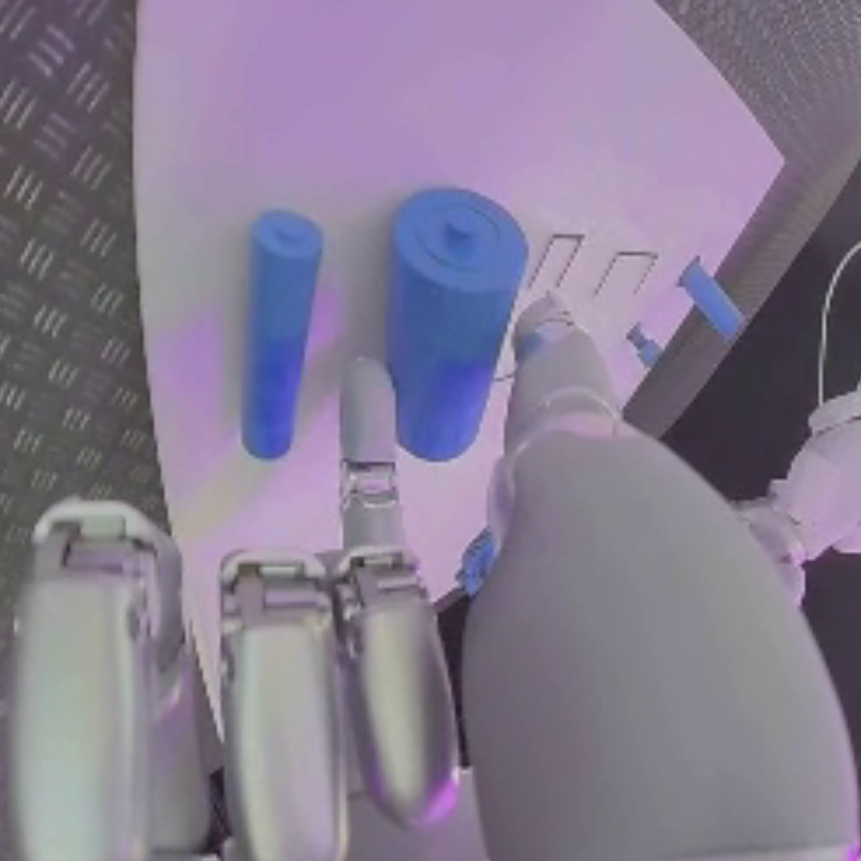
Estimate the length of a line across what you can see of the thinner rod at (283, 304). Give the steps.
Physical span ~ 4.9 cm
Edge pixels: (277, 457), (288, 212)
Span in pixels = sqrt((288 - 277)**2 + (457 - 212)**2) = 245 px
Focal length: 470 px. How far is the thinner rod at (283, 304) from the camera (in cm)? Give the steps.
Distance from the camera = focal length * physical span / span in pixels = 470 * 4.9 / 245 = 9.4 cm
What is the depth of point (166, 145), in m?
0.064
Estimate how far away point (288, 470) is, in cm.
15.1
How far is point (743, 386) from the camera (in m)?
0.744
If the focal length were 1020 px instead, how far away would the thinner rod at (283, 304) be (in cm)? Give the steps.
Distance from the camera = focal length * physical span / span in pixels = 1020 * 4.9 / 245 = 20.4 cm
